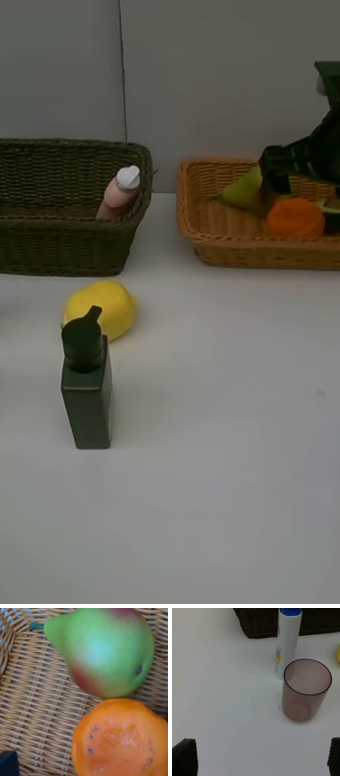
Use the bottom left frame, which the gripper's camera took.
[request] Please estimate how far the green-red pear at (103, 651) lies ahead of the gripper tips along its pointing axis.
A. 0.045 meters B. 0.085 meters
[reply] A
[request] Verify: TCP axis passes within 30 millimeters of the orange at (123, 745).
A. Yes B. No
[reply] A
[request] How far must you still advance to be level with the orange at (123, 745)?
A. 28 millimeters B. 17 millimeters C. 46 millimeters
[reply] A
